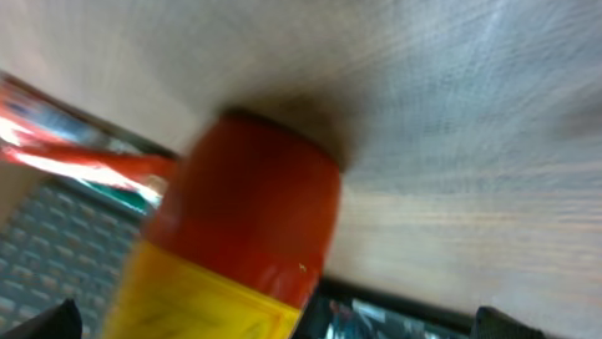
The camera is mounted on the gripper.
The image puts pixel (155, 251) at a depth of 111 millimetres.
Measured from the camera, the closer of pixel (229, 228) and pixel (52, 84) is pixel (229, 228).
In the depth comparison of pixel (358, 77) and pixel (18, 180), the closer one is pixel (358, 77).
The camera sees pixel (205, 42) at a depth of 98 millimetres.
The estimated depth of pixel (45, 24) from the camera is 125 millimetres.
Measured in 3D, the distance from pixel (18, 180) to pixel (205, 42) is 993 millimetres.
